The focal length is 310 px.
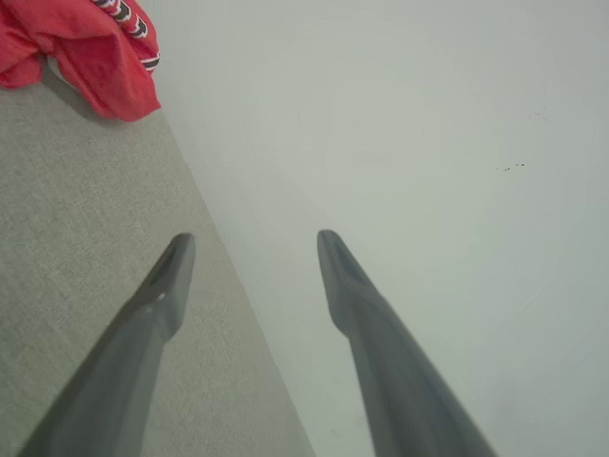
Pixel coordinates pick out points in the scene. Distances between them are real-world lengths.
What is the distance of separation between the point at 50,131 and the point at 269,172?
42.8 centimetres

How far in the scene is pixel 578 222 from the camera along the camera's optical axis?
64.6 cm

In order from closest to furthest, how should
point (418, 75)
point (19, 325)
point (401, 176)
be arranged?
point (19, 325), point (418, 75), point (401, 176)

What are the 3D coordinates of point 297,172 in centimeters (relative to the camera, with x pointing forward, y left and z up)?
(59.8, 1.4, 10.7)

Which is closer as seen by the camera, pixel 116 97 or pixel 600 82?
pixel 116 97

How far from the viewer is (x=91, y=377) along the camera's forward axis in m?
0.054

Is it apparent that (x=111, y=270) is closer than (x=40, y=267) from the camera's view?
No

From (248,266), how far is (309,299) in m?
0.162

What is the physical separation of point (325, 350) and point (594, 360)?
65.9cm

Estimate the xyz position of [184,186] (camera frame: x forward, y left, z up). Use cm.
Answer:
(34.9, 14.0, 4.8)

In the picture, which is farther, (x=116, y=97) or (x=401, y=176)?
(x=401, y=176)

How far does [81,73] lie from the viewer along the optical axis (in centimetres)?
18.1

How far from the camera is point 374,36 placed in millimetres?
507

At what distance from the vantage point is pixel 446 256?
677mm

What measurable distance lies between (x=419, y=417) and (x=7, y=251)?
0.189 meters

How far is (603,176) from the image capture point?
0.607m

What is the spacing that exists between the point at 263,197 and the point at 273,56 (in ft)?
0.829

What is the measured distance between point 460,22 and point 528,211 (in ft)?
1.222

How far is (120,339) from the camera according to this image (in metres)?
0.062

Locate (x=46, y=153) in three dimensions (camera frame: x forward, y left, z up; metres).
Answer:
(0.174, 0.161, 0.047)

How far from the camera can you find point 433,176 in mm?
606

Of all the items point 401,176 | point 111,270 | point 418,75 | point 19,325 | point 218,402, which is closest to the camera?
point 19,325

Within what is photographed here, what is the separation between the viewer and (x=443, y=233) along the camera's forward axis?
0.655 m
